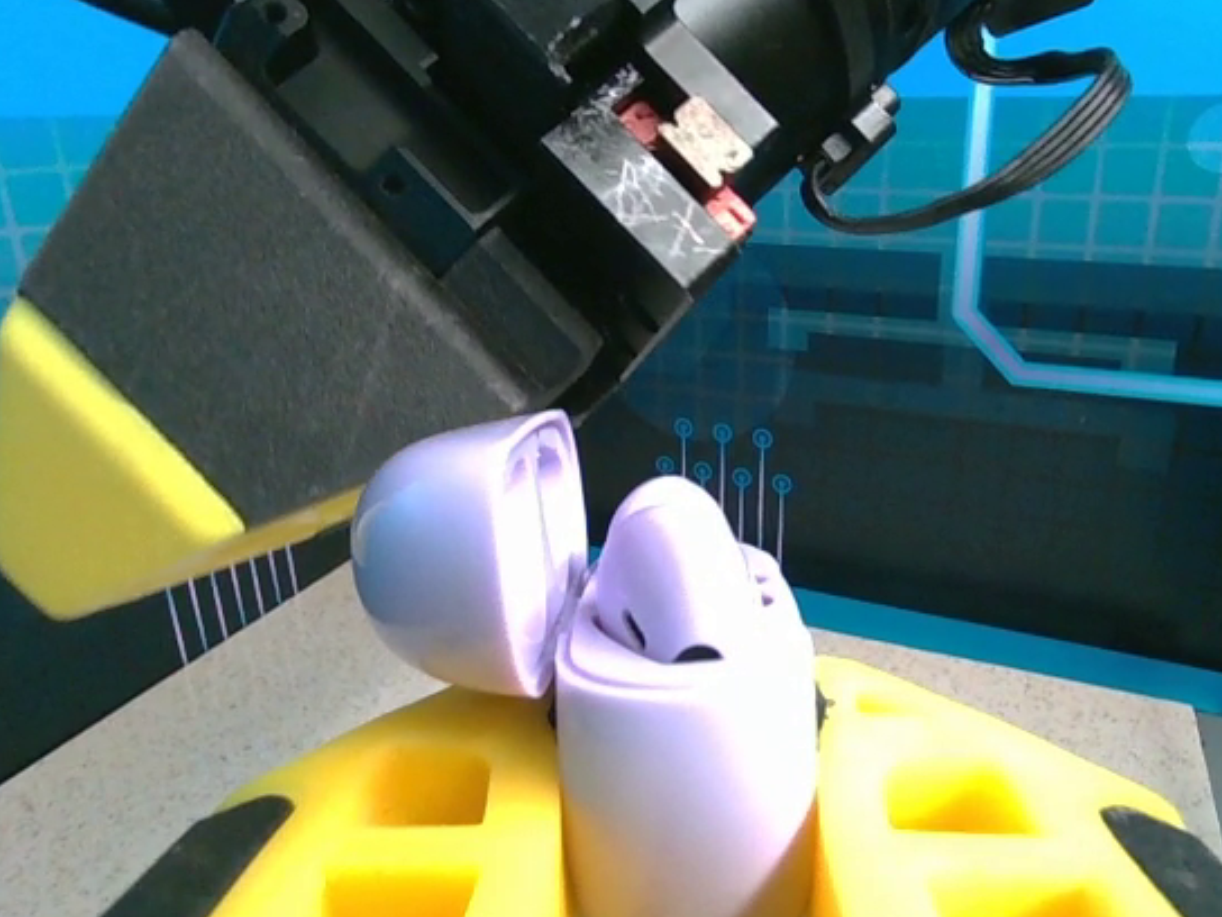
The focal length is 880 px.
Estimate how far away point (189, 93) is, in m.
0.098
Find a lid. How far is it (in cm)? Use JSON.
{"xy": [468, 529], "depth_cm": 6.4}
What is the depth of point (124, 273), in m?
0.097
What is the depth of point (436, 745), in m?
0.071
